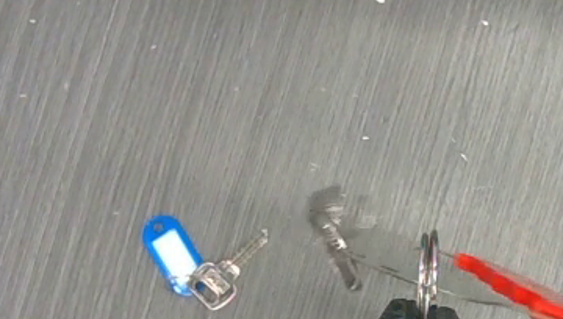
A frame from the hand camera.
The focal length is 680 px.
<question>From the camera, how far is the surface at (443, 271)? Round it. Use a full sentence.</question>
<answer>The distance between the camera and the surface at (443, 271) comes out to 37cm.</answer>
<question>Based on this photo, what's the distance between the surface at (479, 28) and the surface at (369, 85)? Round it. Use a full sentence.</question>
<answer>The distance from the surface at (479, 28) to the surface at (369, 85) is 7cm.</answer>
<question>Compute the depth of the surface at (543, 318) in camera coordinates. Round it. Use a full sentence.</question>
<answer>The surface at (543, 318) has a depth from the camera of 35cm.</answer>
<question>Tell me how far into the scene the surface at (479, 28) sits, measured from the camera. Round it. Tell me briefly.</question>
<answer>The surface at (479, 28) is at a depth of 38cm.</answer>
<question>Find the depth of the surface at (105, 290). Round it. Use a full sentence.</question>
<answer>In camera coordinates, the surface at (105, 290) has a depth of 40cm.</answer>
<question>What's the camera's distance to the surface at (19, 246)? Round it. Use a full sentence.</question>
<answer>The z-distance from the camera to the surface at (19, 246) is 42cm.</answer>
